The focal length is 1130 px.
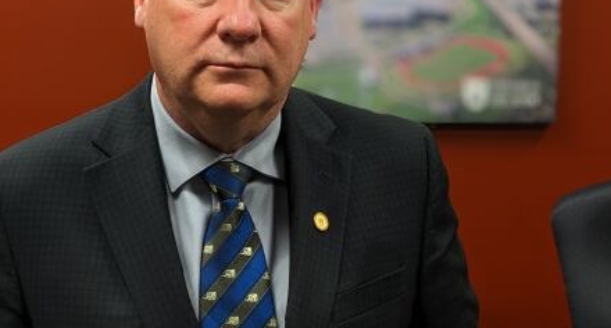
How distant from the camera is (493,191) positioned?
3739mm

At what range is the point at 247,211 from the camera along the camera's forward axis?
4.74 feet

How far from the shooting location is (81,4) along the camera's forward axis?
11.8 ft

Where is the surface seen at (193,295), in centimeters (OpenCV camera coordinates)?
(-14, 16, 140)

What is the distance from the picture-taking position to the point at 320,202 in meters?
1.44

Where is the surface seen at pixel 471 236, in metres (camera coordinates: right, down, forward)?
(0.54, 0.24, 3.76)

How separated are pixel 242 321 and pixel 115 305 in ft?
0.51

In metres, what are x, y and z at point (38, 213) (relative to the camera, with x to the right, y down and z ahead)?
(-0.33, 0.06, 1.38)

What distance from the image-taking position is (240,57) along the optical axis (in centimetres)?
131

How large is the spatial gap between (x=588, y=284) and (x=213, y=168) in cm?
193

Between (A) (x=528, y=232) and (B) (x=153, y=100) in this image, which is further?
(A) (x=528, y=232)

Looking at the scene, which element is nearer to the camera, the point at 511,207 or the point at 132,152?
the point at 132,152

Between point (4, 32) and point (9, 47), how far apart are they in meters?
0.05

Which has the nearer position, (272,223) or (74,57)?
(272,223)

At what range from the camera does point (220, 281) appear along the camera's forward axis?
4.57 feet

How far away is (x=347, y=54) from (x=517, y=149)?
63 cm

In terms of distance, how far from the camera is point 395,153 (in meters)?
1.53

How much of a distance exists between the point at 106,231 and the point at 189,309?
14 cm

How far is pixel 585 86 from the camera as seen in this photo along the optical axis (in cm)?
369

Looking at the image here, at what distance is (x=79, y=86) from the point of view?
11.9 feet

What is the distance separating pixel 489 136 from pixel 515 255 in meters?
0.41
